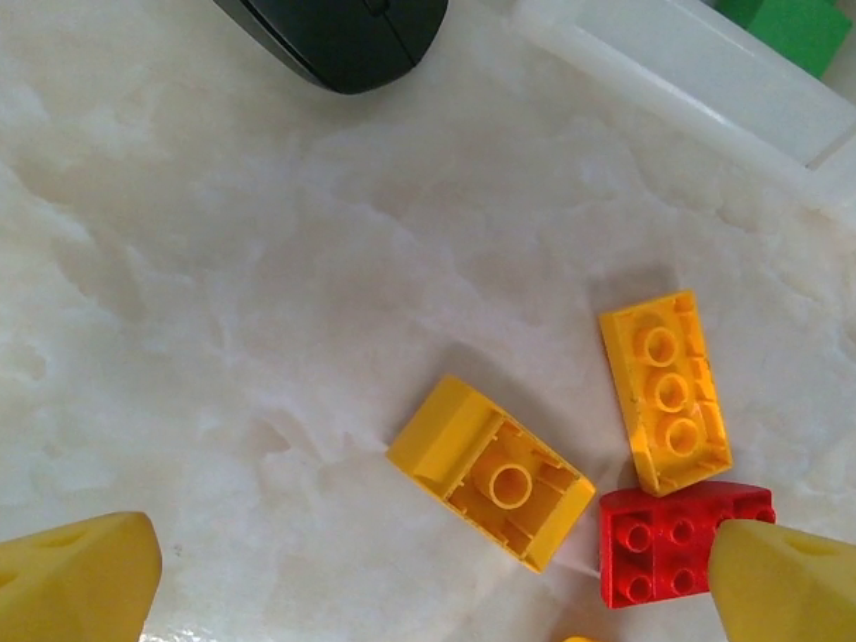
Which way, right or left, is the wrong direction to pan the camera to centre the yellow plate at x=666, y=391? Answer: left
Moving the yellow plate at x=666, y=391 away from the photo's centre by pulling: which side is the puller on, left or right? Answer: right
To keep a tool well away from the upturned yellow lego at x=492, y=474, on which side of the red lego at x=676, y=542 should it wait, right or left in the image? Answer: right
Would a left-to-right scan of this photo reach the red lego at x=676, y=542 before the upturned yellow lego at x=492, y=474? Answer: no
